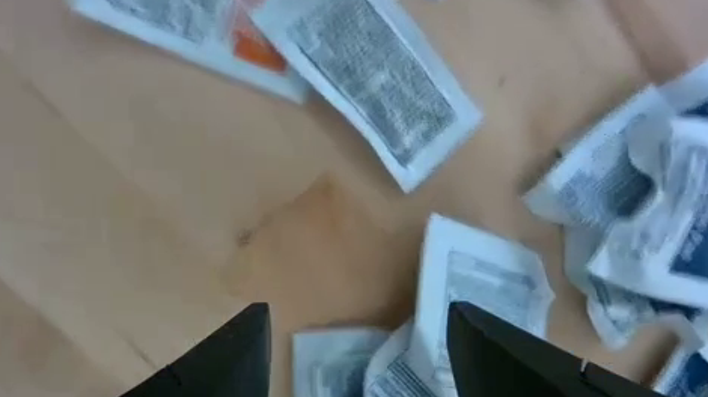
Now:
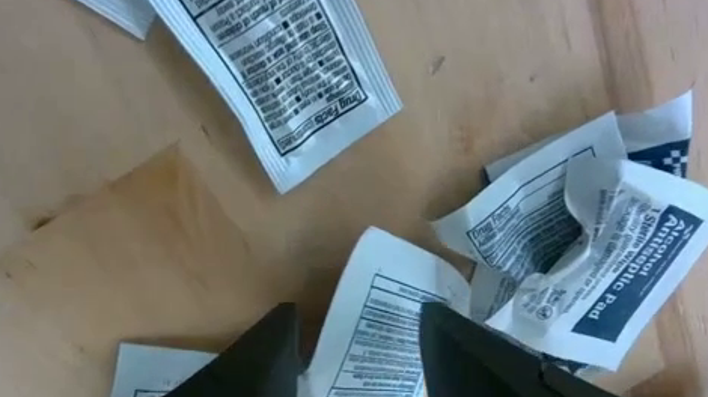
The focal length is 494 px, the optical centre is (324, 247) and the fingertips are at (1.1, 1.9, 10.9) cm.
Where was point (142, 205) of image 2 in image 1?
[311, 220]
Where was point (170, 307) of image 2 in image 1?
[336, 295]
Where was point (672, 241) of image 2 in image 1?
out of view
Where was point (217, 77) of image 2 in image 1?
[353, 119]
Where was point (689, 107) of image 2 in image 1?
out of view
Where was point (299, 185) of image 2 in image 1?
[418, 186]
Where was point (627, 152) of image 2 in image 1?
[675, 112]
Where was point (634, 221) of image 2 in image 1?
[697, 165]
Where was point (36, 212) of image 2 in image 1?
[240, 229]
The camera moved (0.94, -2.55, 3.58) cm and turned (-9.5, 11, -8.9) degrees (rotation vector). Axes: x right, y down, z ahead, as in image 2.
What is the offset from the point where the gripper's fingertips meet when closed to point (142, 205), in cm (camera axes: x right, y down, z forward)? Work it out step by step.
In image 1: (311, 220)
Lens distortion: small
Without the rotation = (311, 220) rotated by (9.5, -11, 8.9) degrees = (224, 125)
Shift in x = 224 - 142 = 82 px
Pixels from centre = 224 - 324 = -100 px
Depth = (focal length * move right - pixels from centre * move ahead) / shift = (494 * 0.94 - (-100) * 3.58) / 82 = (464.36 - (-358)) / 82 = 822.36 / 82 = 10.0 cm
Right of the camera = (x - centre x) * depth / focal length = (142 - 324) * 10.0 / 494 = -3.7 cm
Down from the camera = (y - centre y) * depth / focal length = (205 - 247) * 10.0 / 494 = -0.9 cm
Offset = (right, down, depth) - fingertips = (-3.7, -0.9, 10.0) - (1.1, 1.9, 10.9) = (-4.8, -2.8, -0.9) cm
Would the fingertips close on that exact spot? no
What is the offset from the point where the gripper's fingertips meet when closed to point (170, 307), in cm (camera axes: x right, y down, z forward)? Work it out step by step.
In image 1: (336, 295)
Lens distortion: small
Without the rotation = (336, 295) rotated by (9.5, -11, 8.9) degrees = (239, 207)
Shift in y = 207 - 307 = -100 px
Pixels from centre = 207 - 247 = -40 px
Depth = (focal length * move down - pixels from centre * move ahead) / shift = (494 * (-2.55) - (-40) * 3.58) / (-100) = (-1259.7 - (-143.2)) / (-100) = -1116.5 / (-100) = 11.2 cm
Right of the camera = (x - centre x) * depth / focal length = (170 - 324) * 11.2 / 494 = -3.5 cm
Down from the camera = (y - centre y) * depth / focal length = (307 - 247) * 11.2 / 494 = 1.4 cm
Offset = (right, down, depth) - fingertips = (-3.5, 1.4, 11.2) - (1.1, 1.9, 10.9) = (-4.6, -0.5, 0.3) cm
Would the fingertips close on that exact spot? maybe
